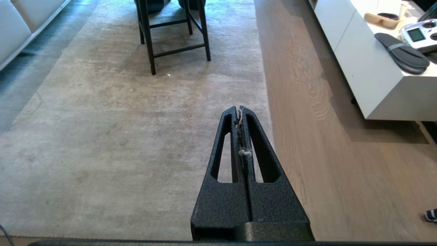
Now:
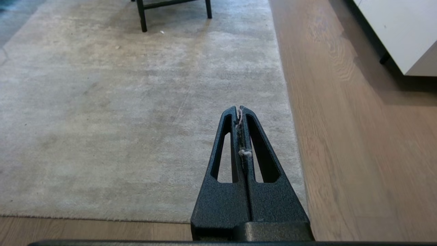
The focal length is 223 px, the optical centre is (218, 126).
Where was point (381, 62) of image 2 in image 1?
[352, 102]
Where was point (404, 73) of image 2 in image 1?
[365, 117]
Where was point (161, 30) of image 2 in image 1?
[168, 73]
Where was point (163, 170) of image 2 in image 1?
[173, 200]
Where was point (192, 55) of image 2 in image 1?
[194, 97]
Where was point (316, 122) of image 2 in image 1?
[295, 158]
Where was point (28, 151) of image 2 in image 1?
[66, 184]
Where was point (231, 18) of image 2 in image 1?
[227, 60]
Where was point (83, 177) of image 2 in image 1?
[111, 206]
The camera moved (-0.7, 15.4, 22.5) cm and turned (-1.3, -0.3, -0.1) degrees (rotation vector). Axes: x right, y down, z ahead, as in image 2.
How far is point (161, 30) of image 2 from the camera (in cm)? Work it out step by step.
Match in image 1: (168, 73)
Lens distortion: small
Without the rotation = (168, 73) rotated by (1.3, 0.3, 0.1) degrees = (169, 68)
Shift in y = 68 − 30 = 38 px
Pixels from centre = 68 − 126 = -58 px
Depth = (focal length × move down − pixels from centre × move ahead) ÷ shift = (223 × 15.4 − (-58) × 22.5) ÷ 38 = (3434.2 − (-1305)) ÷ 38 = 4739.2 ÷ 38 = 124.7 cm
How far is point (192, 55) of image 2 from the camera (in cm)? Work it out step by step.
Match in image 1: (194, 97)
Lens distortion: small
Without the rotation = (194, 97) rotated by (1.3, 0.3, 0.1) degrees = (195, 92)
Shift in y = 92 − 55 = 37 px
Pixels from centre = 92 − 126 = -34 px
Depth = (focal length × move down − pixels from centre × move ahead) ÷ shift = (223 × 15.4 − (-34) × 22.5) ÷ 37 = (3434.2 − (-765)) ÷ 37 = 4199.2 ÷ 37 = 113.5 cm
